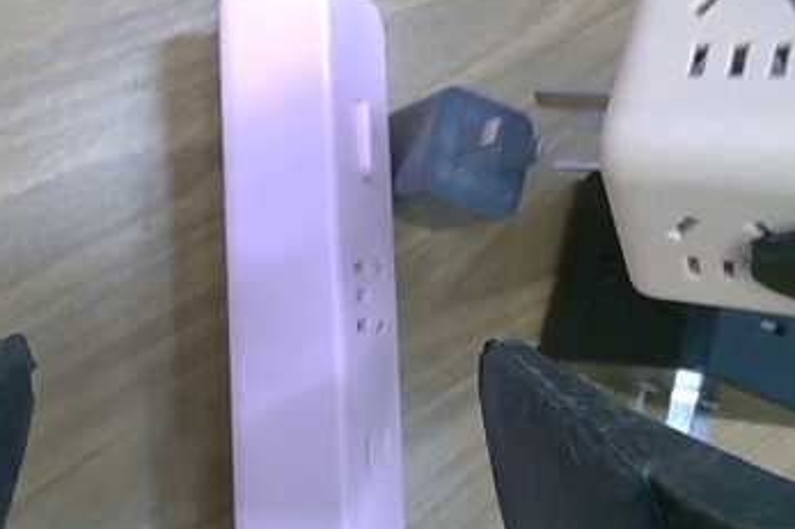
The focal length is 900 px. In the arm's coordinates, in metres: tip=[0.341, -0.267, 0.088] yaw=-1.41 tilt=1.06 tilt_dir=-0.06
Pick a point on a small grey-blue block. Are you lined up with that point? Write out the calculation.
Small grey-blue block: at (468, 154)
Going straight down, the gripper lands at: (157, 361)
Error right in the picture ≈ 0.068 m
Error up in the picture ≈ 0.048 m
Picture right, in the arm's axes = (cos(yaw), sin(yaw)) = (cos(-1.41), sin(-1.41)) = (0.160, -0.987)
Picture up, in the arm's axes = (-sin(yaw), cos(yaw)) = (0.987, 0.160)
Move = error right × picture right + error up × picture up = 0.068 × (0.160, -0.987) + 0.048 × (0.987, 0.160) = (0.058, -0.059) m
Goal = tip + move = (0.341, -0.267) + (0.058, -0.059) = (0.399, -0.326) m
Distance to move = √(0.058² + (-0.059)²) = 0.083 m
Lined up (within 0.02 m)? 0.083 ≥ 0.02, so no
